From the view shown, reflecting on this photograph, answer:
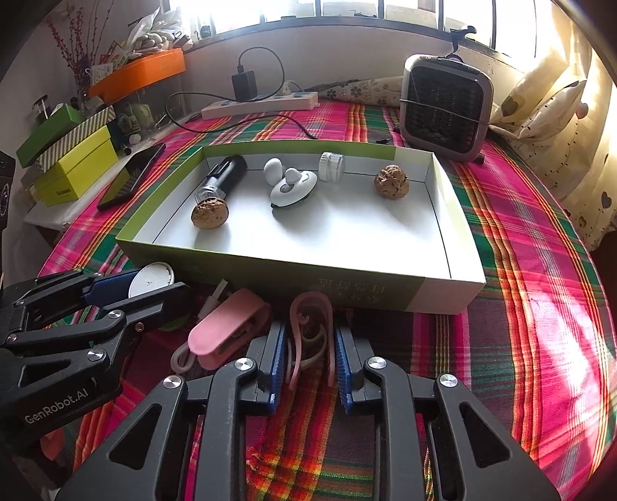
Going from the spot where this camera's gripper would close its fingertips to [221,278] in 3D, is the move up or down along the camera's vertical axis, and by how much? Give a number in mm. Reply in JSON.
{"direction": "up", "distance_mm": 24}

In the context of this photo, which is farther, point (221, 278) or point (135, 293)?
point (221, 278)

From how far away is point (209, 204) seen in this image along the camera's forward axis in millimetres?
163

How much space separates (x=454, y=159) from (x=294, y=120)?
0.24 m

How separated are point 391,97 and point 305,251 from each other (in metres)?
0.43

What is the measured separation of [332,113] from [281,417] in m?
0.45

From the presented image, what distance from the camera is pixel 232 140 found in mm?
309

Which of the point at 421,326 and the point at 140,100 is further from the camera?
the point at 140,100

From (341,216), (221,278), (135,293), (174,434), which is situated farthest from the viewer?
(341,216)

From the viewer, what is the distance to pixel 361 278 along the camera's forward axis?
10.8cm

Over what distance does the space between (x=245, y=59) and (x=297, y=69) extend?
0.14 meters

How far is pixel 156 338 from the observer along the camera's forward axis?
124mm

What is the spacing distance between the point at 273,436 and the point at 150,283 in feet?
0.34

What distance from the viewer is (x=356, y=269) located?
0.10 metres

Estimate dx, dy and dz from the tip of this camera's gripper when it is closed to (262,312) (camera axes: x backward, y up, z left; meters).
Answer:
(0.011, 0.009, 0.024)

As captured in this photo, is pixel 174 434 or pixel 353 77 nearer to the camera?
pixel 174 434

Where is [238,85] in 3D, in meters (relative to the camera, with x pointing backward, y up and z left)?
(-0.383, 0.362, 0.143)

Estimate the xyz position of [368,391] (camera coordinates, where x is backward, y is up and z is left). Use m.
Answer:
(-0.069, -0.045, -0.021)

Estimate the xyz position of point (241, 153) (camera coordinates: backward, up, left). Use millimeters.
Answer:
(-222, 108, 67)

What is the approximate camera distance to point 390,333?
12.1 centimetres

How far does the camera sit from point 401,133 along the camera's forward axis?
273 mm

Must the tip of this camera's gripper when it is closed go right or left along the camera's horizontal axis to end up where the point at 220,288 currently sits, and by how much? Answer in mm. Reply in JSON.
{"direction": "left", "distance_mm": 49}

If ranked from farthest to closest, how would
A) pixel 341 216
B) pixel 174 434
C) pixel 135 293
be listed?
pixel 341 216, pixel 135 293, pixel 174 434

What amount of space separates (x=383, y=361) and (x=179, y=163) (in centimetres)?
33.8

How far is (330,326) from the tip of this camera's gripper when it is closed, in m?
0.02

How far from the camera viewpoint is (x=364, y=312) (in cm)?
13.1

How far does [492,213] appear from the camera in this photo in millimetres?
181
